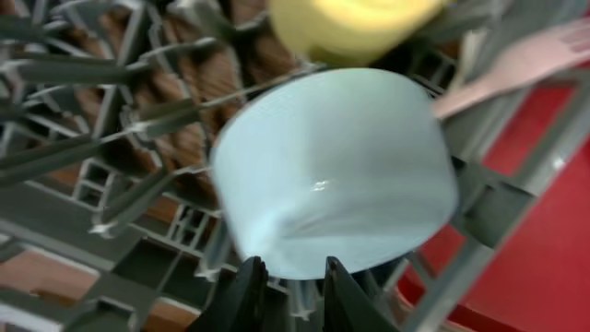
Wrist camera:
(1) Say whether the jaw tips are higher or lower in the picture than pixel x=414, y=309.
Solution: Higher
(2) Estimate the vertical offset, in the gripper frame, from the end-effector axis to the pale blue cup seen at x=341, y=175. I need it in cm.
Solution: 2.2 cm up
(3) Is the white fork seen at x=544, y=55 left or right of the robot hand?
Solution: Right
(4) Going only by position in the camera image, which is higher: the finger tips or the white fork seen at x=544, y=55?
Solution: The white fork seen at x=544, y=55
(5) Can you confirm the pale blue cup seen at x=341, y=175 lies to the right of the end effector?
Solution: Yes
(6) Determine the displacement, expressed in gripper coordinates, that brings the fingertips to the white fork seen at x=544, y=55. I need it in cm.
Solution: 11.7 cm right, then 5.8 cm up, then 7.6 cm forward
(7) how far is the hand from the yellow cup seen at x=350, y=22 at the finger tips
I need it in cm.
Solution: Approximately 8.3 cm
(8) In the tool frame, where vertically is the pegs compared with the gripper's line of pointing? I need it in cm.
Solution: 5.5 cm down
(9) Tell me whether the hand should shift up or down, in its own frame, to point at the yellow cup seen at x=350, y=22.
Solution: Up
